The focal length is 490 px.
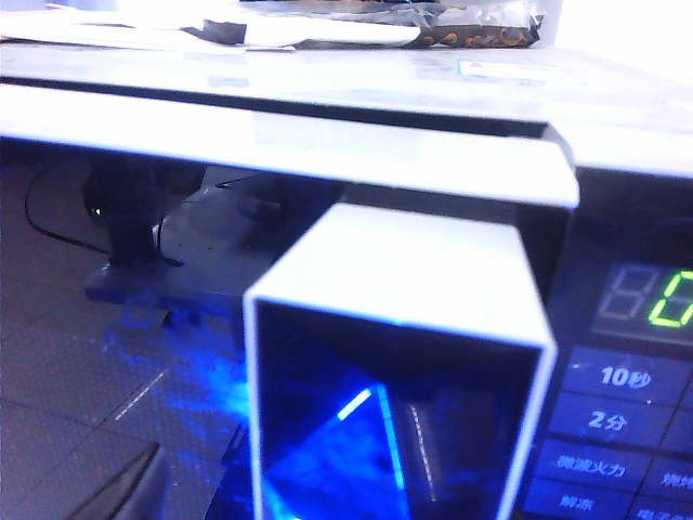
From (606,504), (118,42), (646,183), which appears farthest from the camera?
(118,42)

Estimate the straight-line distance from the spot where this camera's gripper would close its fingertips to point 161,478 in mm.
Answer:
28

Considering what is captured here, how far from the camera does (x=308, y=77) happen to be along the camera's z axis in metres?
0.168

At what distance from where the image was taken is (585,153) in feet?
0.342

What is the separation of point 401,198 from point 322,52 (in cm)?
16.3

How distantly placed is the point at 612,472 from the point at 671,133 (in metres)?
0.090

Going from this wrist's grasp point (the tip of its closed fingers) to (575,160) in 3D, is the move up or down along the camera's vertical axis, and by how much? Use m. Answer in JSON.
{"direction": "up", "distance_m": 0.057}

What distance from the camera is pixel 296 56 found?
215mm

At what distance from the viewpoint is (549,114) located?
135 millimetres

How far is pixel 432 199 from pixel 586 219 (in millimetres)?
36

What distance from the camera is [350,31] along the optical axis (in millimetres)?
245

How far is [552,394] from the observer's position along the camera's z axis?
0.127 metres

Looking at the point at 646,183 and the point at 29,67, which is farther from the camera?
the point at 29,67

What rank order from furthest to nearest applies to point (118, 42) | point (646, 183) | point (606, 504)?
point (118, 42) > point (606, 504) > point (646, 183)

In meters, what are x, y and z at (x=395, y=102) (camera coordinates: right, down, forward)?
(0.012, -0.044, 0.140)

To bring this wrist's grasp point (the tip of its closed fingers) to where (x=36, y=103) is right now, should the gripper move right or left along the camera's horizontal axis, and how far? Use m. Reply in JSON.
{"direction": "left", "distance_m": 0.071}

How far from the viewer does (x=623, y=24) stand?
1.473ft

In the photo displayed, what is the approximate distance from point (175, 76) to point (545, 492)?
0.547ft

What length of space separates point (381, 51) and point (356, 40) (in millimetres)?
15

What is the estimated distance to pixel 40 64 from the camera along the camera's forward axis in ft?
0.527

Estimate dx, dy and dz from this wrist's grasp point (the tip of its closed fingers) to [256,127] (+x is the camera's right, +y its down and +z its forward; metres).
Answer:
(-0.014, -0.068, 0.019)

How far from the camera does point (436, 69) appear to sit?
0.201 m

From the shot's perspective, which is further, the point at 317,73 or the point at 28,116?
the point at 317,73

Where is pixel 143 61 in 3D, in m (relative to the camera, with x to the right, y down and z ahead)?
(-0.075, -0.071, 0.178)

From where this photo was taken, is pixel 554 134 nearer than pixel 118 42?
Yes

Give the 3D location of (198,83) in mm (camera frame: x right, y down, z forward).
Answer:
(-46, -52, 147)

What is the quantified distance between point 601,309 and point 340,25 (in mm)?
194
